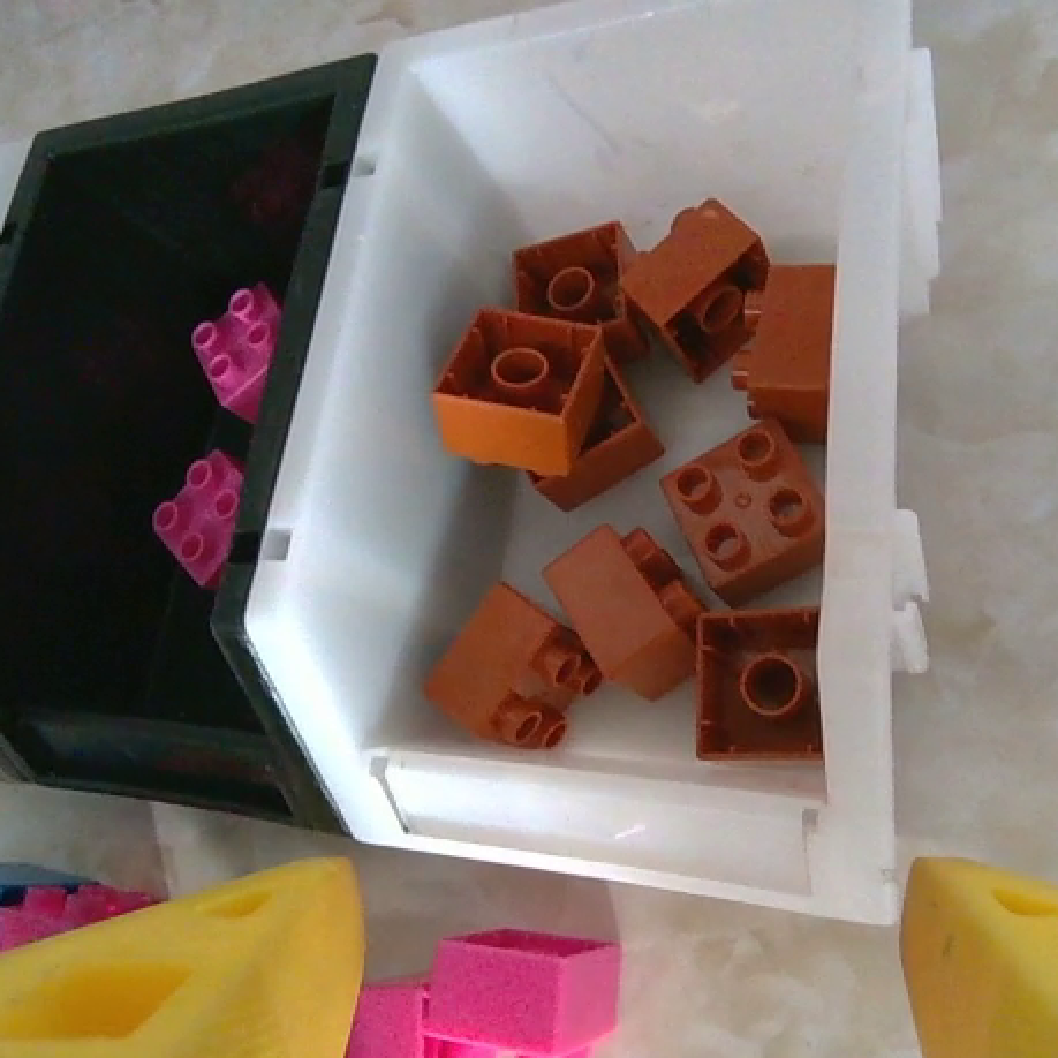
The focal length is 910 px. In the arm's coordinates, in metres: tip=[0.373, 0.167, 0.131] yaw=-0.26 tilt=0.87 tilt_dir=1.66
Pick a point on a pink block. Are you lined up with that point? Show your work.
Pink block: pixel (526, 992)
Where the gripper would land if it went straight down: (804, 896)
Gap right in the image ≈ -0.059 m
Gap up in the image ≈ -0.018 m
Image right, in the arm's axes = (cos(yaw), sin(yaw)) = (cos(-0.26), sin(-0.26)) = (0.966, -0.257)
Image up, in the arm's axes = (-sin(yaw), cos(yaw)) = (0.257, 0.966)
Move = gap right × image right + gap up × image up = -0.059 × (0.966, -0.257) + (-0.018) × (0.257, 0.966) = (-0.062, -0.002) m
Target = tip + move = (0.373, 0.167) + (-0.062, -0.002) = (0.311, 0.165) m
Length of the move = √((-0.062)² + (-0.002)²) = 0.062 m
Lined up (within 0.02 m)? 0.062 ≥ 0.02, so no
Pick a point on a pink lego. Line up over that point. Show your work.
Pink lego: pixel (194, 524)
Where the gripper would land if it went straight down: (804, 896)
Gap right in the image ≈ -0.175 m
Gap up in the image ≈ 0.105 m
Image right, in the arm's axes = (cos(yaw), sin(yaw)) = (cos(-0.26), sin(-0.26)) = (0.966, -0.257)
Image up, in the arm's axes = (-sin(yaw), cos(yaw)) = (0.257, 0.966)
Move = gap right × image right + gap up × image up = -0.175 × (0.966, -0.257) + 0.105 × (0.257, 0.966) = (-0.142, 0.146) m
Target = tip + move = (0.373, 0.167) + (-0.142, 0.146) = (0.231, 0.313) m
Length of the move = √((-0.142)² + 0.146²) = 0.204 m
Already lined up (within 0.02 m)? 0.204 ≥ 0.02, so no
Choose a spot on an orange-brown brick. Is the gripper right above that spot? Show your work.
Orange-brown brick: pixel (505, 681)
Where the gripper would land if it went straight down: (804, 896)
Gap right in the image ≈ -0.063 m
Gap up in the image ≈ 0.046 m
Image right, in the arm's axes = (cos(yaw), sin(yaw)) = (cos(-0.26), sin(-0.26)) = (0.966, -0.257)
Image up, in the arm's axes = (-sin(yaw), cos(yaw)) = (0.257, 0.966)
Move = gap right × image right + gap up × image up = -0.063 × (0.966, -0.257) + 0.046 × (0.257, 0.966) = (-0.049, 0.061) m
Target = tip + move = (0.373, 0.167) + (-0.049, 0.061) = (0.324, 0.228) m
Length of the move = √((-0.049)² + 0.061²) = 0.078 m
Lined up (within 0.02 m)? 0.078 ≥ 0.02, so no
